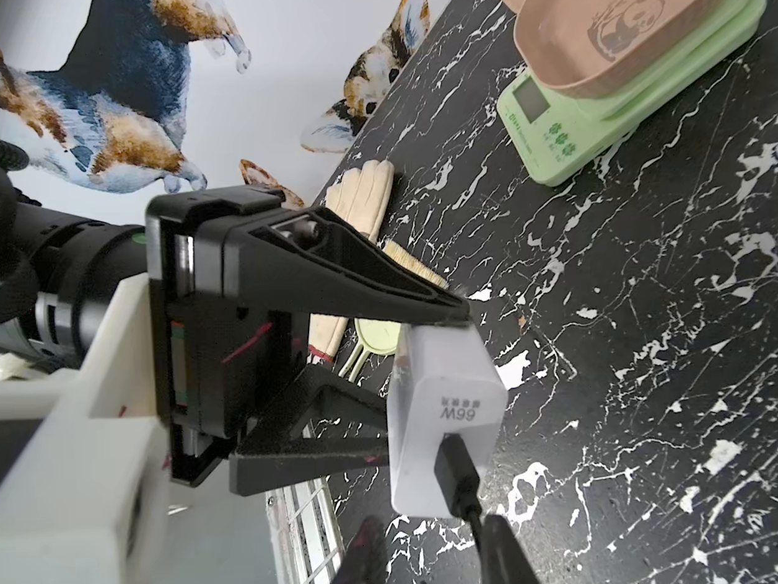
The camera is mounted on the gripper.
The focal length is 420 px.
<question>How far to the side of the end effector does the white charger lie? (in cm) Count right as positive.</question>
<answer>+0.2</answer>
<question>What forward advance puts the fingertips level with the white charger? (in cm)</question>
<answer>3.1</answer>
